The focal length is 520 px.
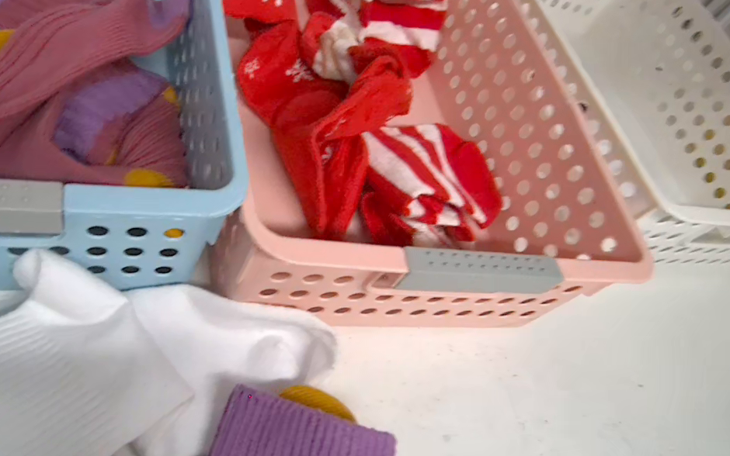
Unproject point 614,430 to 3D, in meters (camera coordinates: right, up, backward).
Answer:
(0.140, -0.113, -0.335)

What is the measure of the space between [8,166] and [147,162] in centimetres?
5.9

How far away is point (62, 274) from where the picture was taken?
18.4cm

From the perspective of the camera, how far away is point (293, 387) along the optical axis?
0.23 meters

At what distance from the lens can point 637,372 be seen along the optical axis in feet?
1.22

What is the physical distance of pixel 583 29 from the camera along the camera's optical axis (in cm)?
60.6

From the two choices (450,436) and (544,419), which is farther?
(544,419)

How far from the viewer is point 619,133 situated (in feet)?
1.14

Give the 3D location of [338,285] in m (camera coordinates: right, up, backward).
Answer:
(-0.013, -0.024, -0.234)

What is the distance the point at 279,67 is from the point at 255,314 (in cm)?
18.3

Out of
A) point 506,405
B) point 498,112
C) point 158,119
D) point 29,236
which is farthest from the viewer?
point 498,112

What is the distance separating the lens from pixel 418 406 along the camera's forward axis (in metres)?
0.28

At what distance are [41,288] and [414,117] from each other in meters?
0.29

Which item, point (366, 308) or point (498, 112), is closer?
point (366, 308)

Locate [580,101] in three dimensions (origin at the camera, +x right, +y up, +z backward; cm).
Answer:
(12.8, 7.2, -37.0)

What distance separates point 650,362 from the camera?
1.258 ft

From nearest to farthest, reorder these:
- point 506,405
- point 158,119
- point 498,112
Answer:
1. point 158,119
2. point 506,405
3. point 498,112

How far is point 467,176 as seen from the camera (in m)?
0.36

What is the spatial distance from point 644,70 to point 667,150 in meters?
0.08

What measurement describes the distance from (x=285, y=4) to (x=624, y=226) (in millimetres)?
214

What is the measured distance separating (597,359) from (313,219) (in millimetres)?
203

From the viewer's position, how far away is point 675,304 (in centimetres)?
43.2
